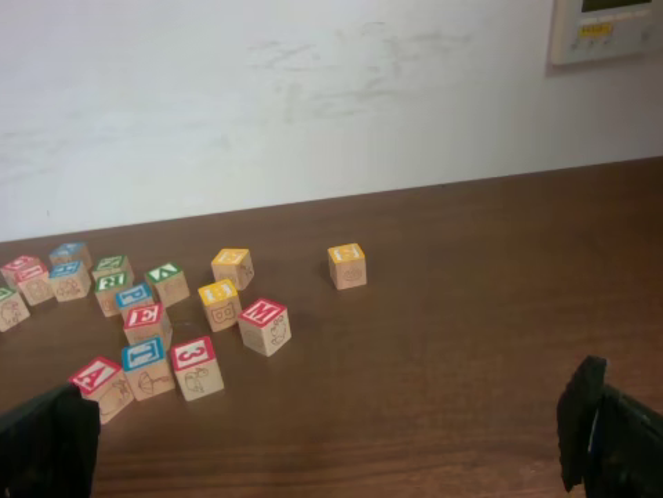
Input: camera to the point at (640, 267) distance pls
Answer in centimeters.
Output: 42.4
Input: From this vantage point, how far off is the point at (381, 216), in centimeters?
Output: 56.6
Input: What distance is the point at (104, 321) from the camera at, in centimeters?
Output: 42.4
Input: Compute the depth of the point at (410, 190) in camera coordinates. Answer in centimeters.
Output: 63.3
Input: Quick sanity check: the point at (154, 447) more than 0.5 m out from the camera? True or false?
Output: false
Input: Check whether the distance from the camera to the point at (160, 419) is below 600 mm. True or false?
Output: true
